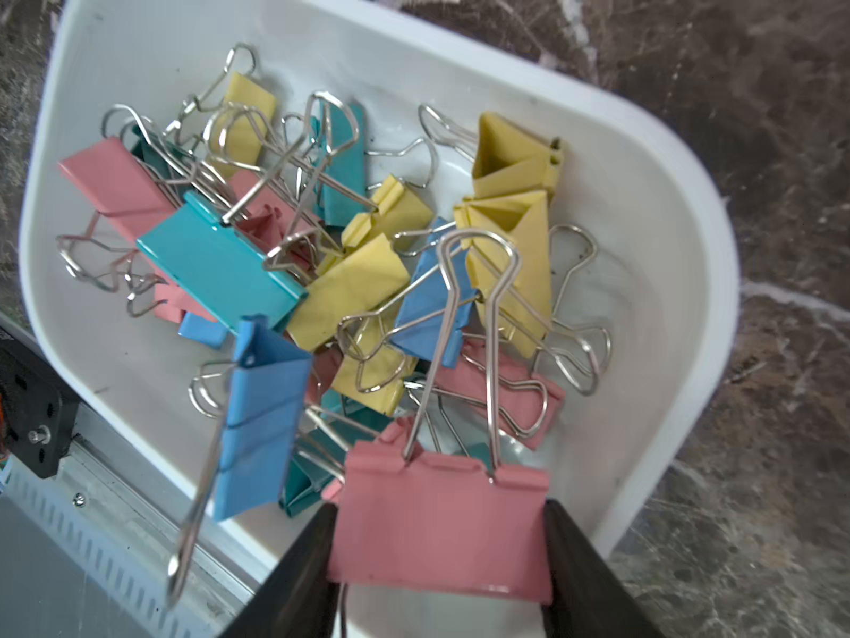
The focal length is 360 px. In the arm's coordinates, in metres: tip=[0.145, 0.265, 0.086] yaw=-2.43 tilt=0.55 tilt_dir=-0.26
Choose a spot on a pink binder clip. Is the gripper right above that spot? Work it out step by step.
Pink binder clip: at (441, 542)
Spot straight below the gripper: (436, 523)
Gap right in the image ≈ 0.006 m
Gap up in the image ≈ 0.005 m, after correcting for the viewing angle (in raw pixels, the point is below the landing spot)
Image right, in the arm's axes = (cos(yaw), sin(yaw)) = (cos(-2.43), sin(-2.43)) = (-0.757, -0.653)
Image up, in the arm's axes = (-sin(yaw), cos(yaw)) = (0.653, -0.757)
Move = gap right × image right + gap up × image up = 0.006 × (-0.757, -0.653) + 0.005 × (0.653, -0.757) = (-0.001, -0.008) m
Target = tip + move = (0.145, 0.265) + (-0.001, -0.008) = (0.144, 0.257) m
Distance to move = √((-0.001)² + (-0.008)²) = 0.008 m
Lined up (within 0.02 m)? 0.008 < 0.02, so yes
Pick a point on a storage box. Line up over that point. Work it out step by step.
Storage box: at (689, 232)
Spot straight below the gripper: (436, 523)
Gap right in the image ≈ 0.058 m
Gap up in the image ≈ 0.070 m
Image right, in the arm's axes = (cos(yaw), sin(yaw)) = (cos(-2.43), sin(-2.43)) = (-0.757, -0.653)
Image up, in the arm's axes = (-sin(yaw), cos(yaw)) = (0.653, -0.757)
Move = gap right × image right + gap up × image up = 0.058 × (-0.757, -0.653) + 0.070 × (0.653, -0.757) = (0.002, -0.091) m
Target = tip + move = (0.145, 0.265) + (0.002, -0.091) = (0.147, 0.174) m
Distance to move = √(0.002² + (-0.091)²) = 0.091 m
Already lined up (within 0.02 m)? 0.091 ≥ 0.02, so no
